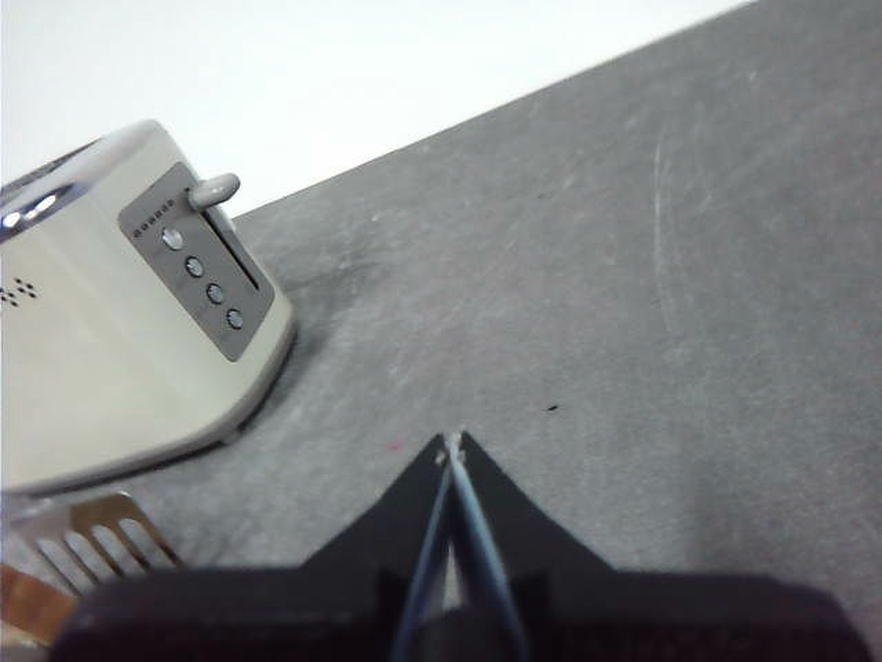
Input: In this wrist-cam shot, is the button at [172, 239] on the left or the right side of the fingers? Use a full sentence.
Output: In the photo, the button at [172, 239] is found to the left of the gripper.
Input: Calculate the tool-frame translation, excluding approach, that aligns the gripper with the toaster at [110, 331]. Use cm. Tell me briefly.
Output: Shift 18.8 cm left and 5.4 cm down.
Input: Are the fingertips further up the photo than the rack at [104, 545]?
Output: Yes.
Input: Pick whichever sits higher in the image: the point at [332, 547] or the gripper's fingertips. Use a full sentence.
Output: The gripper's fingertips are higher in the image.
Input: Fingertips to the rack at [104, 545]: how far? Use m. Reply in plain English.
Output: Straight-line range from the fingertips to the rack at [104, 545]: 0.305 m.
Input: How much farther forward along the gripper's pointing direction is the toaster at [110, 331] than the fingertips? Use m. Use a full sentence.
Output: The forward distance from the fingertips along the tool axis to the toaster at [110, 331] is 0.217 m.
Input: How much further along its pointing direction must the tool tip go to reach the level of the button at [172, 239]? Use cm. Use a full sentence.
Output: Looking down the gripper's axis, the fingertips are behind the button at [172, 239] by 26.0 cm.
